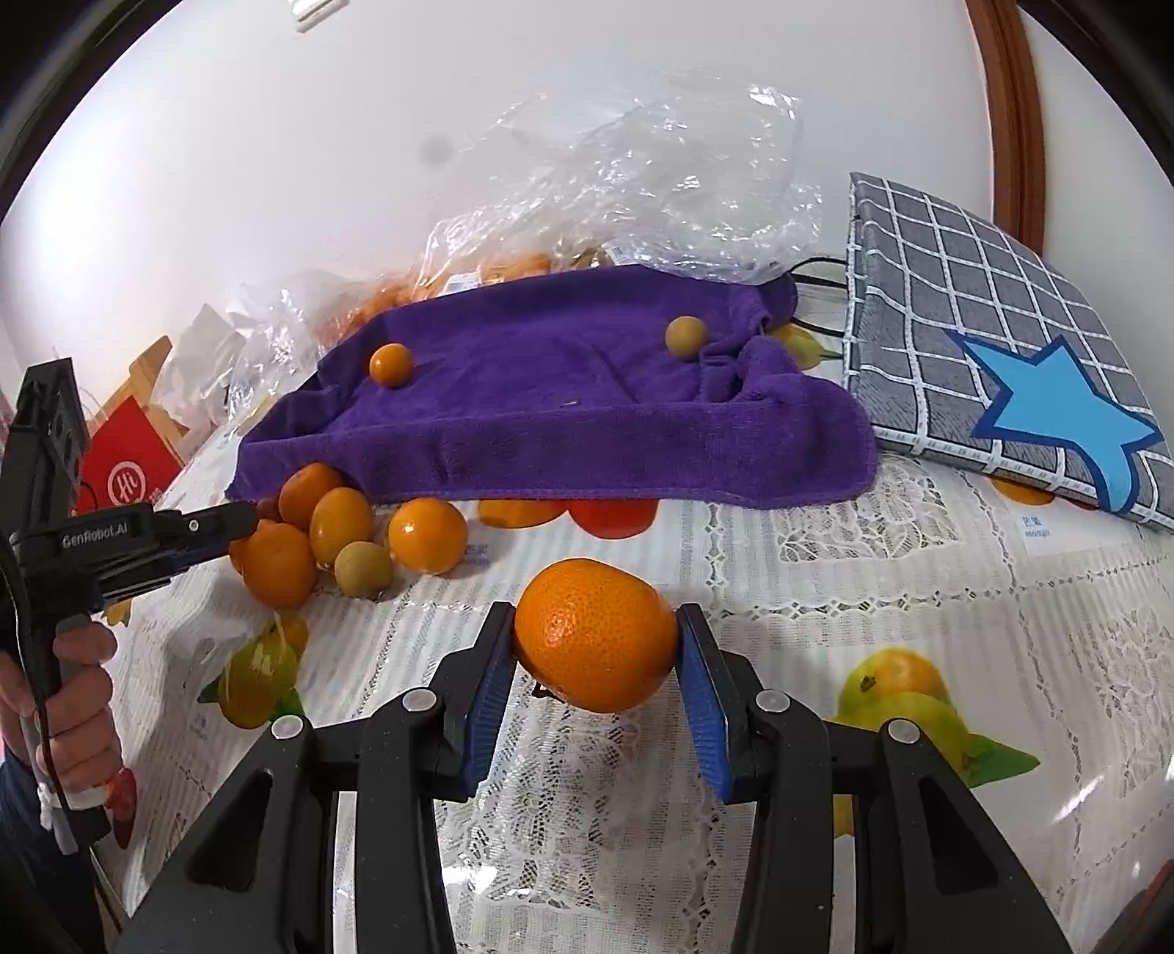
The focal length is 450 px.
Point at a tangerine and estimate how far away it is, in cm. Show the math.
Location: (425, 531)
Edge pixels: (422, 573), (432, 498)
Size in pixels = sqrt((432 - 422)^2 + (573 - 498)^2) = 76 px
True size: about 3.0 cm
Depth = focal length * true size / size in pixels = 450 * 3.0 / 76 = 17.8 cm
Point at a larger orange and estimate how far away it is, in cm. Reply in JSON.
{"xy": [593, 630], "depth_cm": 9.9}
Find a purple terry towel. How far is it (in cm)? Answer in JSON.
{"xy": [548, 389], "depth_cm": 26.1}
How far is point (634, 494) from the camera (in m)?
0.188
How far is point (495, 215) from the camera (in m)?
0.410
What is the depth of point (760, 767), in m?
0.064
